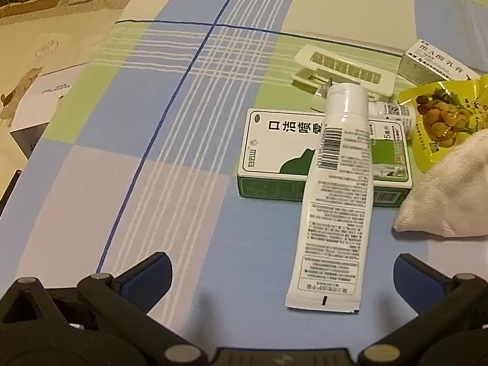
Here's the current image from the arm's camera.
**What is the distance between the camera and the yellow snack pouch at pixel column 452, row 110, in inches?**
10.3

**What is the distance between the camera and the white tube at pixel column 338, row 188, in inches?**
8.0

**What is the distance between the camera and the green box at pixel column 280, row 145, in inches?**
8.8

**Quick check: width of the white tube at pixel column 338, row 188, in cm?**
4.2

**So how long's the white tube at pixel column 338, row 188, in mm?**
141

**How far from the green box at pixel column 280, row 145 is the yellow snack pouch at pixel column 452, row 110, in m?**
0.154

